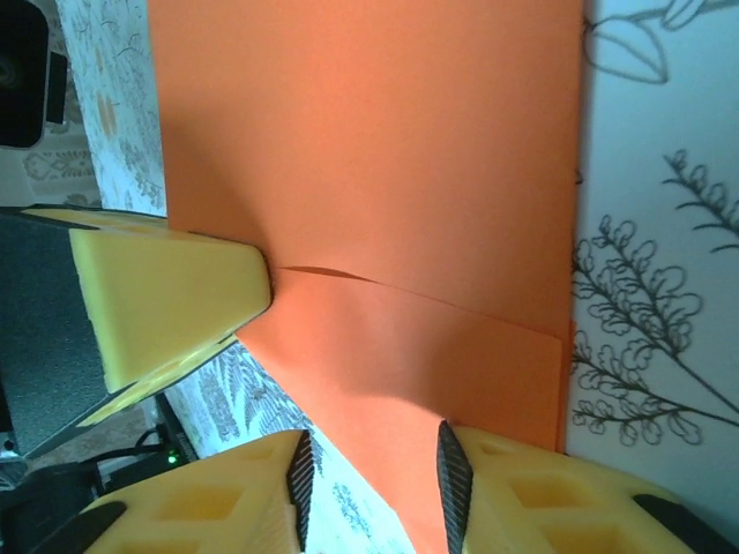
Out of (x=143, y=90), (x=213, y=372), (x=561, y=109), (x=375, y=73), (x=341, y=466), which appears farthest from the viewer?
(x=213, y=372)

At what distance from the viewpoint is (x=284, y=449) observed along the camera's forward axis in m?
0.079

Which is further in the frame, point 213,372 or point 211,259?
point 213,372

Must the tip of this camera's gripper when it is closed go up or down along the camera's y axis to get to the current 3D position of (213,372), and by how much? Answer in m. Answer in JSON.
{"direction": "down", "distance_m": 0.023}

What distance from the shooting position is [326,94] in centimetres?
9.3

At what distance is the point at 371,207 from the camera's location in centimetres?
9.2

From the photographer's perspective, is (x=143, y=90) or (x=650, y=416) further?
(x=143, y=90)

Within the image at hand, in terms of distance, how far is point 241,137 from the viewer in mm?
117

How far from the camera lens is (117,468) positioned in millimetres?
415

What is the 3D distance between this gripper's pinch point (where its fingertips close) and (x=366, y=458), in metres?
0.030

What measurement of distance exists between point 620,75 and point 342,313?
0.073 m

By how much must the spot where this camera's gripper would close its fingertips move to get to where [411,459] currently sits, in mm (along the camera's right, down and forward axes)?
(8, 7, 12)

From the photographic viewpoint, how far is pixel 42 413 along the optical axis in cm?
9.8

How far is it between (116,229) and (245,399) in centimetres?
14.9

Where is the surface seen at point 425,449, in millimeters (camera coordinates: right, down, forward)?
(12, 38, 100)

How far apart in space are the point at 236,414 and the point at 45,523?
219 millimetres

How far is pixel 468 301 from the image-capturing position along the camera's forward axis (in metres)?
0.081

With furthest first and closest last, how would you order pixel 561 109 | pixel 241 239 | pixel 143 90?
pixel 143 90 > pixel 241 239 > pixel 561 109

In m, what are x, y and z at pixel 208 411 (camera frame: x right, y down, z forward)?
(-0.115, 0.094, 0.312)

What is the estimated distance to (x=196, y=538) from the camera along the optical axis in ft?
0.186

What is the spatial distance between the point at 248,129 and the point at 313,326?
53 millimetres

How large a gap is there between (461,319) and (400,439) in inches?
1.52

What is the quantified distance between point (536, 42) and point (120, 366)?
3.76 inches

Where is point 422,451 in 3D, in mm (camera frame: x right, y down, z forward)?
(11, 39, 101)

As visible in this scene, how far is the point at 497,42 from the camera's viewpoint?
0.066m

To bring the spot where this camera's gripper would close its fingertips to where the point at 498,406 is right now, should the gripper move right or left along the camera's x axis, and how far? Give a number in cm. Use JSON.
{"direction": "right", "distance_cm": 2.2}
